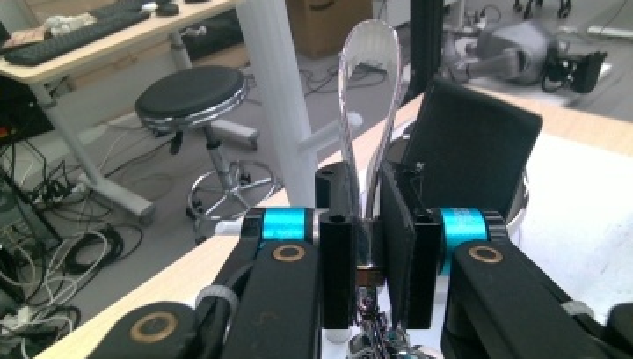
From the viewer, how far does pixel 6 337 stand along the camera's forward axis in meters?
1.115

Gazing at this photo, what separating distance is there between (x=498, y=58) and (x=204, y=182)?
135.3 centimetres

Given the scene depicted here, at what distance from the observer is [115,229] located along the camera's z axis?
1.426 m

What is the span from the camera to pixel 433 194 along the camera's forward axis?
292 mm

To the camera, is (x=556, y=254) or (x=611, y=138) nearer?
(x=556, y=254)

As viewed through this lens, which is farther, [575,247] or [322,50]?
[322,50]

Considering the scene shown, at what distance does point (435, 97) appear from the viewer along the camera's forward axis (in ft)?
0.943

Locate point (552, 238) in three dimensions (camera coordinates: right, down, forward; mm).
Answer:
(224, 56, 349)

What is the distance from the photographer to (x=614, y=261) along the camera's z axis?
0.318 m

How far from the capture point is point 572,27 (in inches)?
83.97

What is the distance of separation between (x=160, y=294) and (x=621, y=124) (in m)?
0.589

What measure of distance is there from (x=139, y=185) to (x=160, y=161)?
18.8cm

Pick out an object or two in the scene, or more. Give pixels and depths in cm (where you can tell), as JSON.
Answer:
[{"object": "post", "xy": [275, 94]}, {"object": "shiny loop strap", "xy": [368, 104], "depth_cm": 187.5}, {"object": "short peg", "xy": [331, 138]}]

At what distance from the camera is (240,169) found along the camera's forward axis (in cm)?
143.0

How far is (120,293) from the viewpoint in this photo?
118.6 centimetres

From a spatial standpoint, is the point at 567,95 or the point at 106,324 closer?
the point at 106,324

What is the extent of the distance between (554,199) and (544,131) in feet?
0.482

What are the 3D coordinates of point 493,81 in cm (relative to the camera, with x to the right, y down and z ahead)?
(82.2, -45.4, 175.0)
